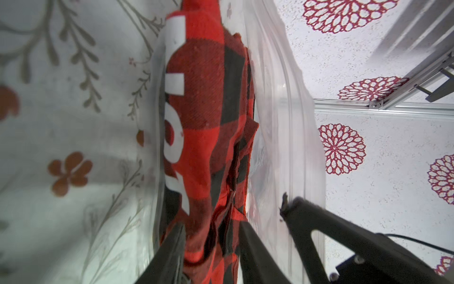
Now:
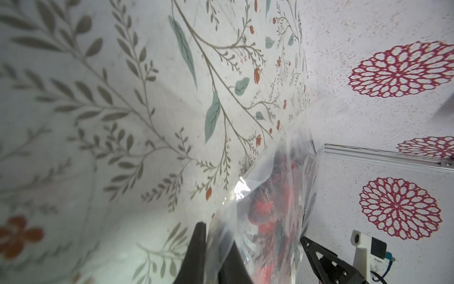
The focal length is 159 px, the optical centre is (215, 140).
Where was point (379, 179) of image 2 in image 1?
[323, 127]
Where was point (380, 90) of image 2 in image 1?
[332, 23]
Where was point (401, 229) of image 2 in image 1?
[337, 167]
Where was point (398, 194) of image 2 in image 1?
[336, 137]
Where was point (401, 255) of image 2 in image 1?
[336, 188]
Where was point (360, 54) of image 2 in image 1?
out of view
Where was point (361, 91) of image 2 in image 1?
[314, 25]
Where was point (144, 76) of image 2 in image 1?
out of view
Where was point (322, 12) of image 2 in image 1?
out of view
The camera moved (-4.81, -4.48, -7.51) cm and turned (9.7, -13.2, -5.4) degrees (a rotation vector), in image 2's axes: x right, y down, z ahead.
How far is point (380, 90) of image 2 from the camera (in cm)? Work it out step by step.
In image 1: (332, 23)
Lens distortion: small, but non-square pixels can throw off triangulation
Depth ≈ 39.9 cm
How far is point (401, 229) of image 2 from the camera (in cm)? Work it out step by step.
In image 1: (337, 167)
Lens distortion: small, but non-square pixels can throw off triangulation
Depth ≈ 56.9 cm
